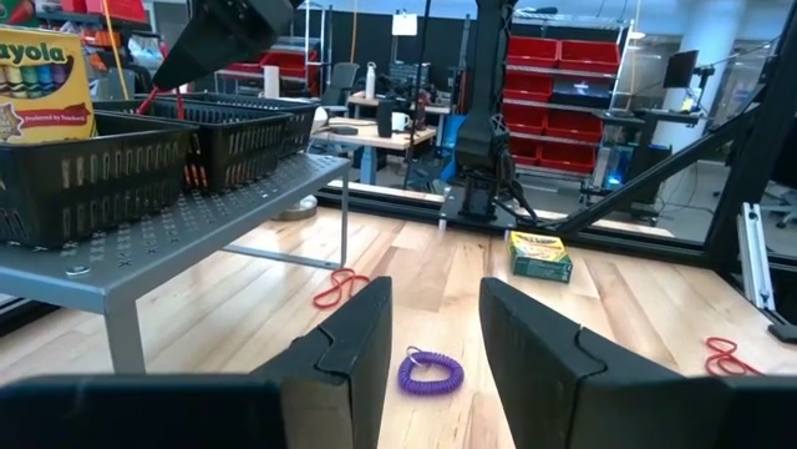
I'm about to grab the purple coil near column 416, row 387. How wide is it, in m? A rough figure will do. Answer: 0.05
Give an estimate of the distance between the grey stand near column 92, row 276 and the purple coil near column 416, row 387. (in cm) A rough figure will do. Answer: 23
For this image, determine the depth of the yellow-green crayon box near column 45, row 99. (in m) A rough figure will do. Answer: 0.23
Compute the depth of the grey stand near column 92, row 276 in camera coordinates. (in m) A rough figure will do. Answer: 0.18
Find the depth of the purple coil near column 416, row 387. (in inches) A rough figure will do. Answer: 12
